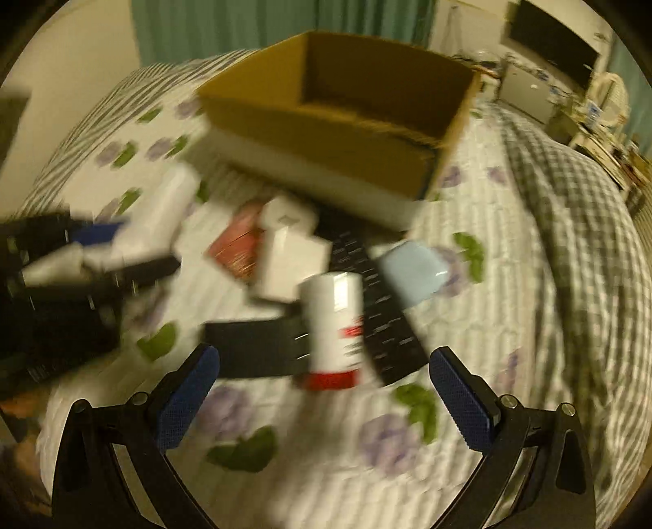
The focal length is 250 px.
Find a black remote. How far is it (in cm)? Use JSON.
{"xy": [379, 309], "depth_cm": 17.4}
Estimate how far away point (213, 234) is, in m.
0.211
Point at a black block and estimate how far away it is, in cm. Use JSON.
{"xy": [257, 348], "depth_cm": 14.6}
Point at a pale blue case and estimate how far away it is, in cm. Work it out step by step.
Location: (414, 271)
Endpoints: (400, 243), (431, 295)
Size in the image = √((431 - 400)² + (295 - 243)²) = 61 px
True size ≈ 4.8 cm
Depth = focal length · true size / size in the image = 250 · 4.8 / 61 = 19.7 cm
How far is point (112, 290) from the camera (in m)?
0.093
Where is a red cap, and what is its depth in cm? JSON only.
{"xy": [333, 380], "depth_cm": 14.9}
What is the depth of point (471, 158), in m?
0.248
